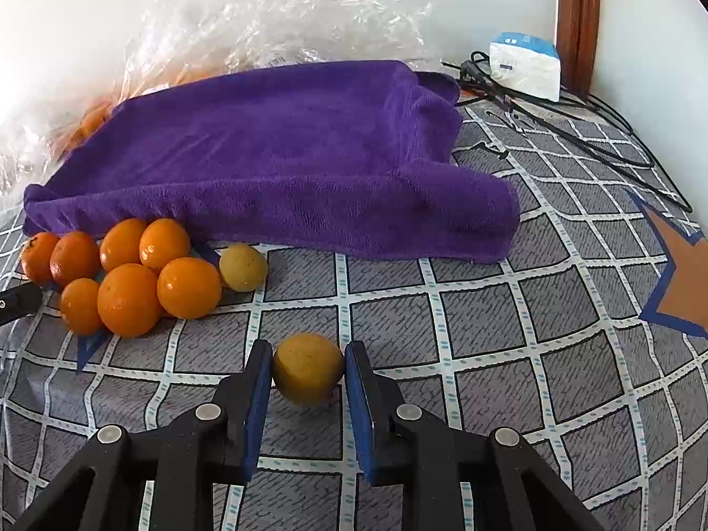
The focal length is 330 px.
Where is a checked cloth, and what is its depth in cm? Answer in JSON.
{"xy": [488, 330], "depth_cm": 12.8}
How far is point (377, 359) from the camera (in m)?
0.133
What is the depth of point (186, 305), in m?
0.148
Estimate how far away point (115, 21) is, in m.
0.340
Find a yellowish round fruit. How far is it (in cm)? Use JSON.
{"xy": [309, 369], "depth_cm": 10.7}
